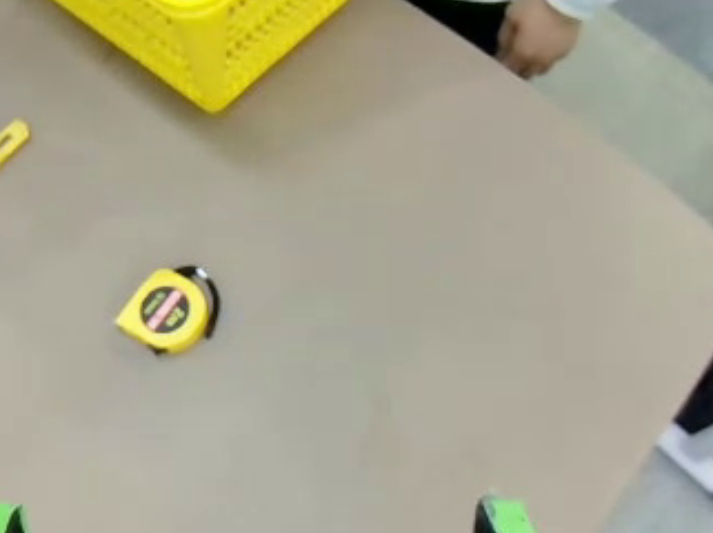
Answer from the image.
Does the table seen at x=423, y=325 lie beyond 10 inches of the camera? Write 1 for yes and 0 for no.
1
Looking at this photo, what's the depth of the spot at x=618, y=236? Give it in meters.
Estimated at 0.673 meters.
